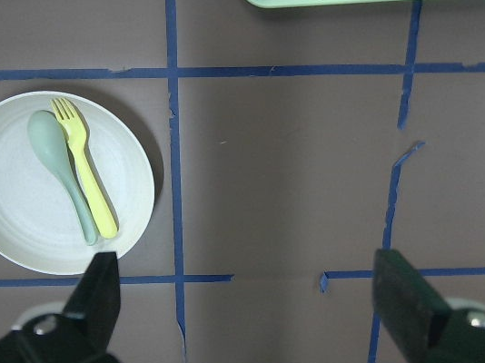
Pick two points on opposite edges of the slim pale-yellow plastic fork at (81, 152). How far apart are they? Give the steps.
Real size ≈ 15.5 cm
Edges: (61, 98), (113, 237)
Size in the image = √((113 − 61)² + (237 − 98)²) = 148 px
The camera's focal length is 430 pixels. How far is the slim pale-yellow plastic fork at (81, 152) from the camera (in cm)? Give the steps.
Distance = focal length × real size ÷ size in the image = 430 × 15.5 ÷ 148 = 45.0 cm
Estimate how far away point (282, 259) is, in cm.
48.9
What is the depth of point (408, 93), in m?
0.436
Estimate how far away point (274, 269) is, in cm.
49.3
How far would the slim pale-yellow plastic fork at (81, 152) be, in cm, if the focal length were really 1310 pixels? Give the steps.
Distance = focal length × real size ÷ size in the image = 1310 × 15.5 ÷ 148 = 137.2 cm
